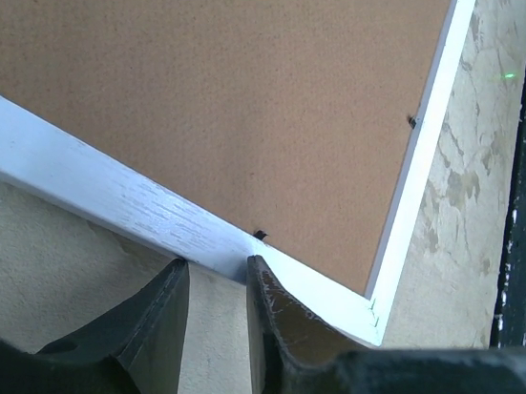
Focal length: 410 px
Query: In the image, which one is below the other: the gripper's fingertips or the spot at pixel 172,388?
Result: the spot at pixel 172,388
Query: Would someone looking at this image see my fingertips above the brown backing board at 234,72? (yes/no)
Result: no
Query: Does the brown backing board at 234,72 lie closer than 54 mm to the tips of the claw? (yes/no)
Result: no
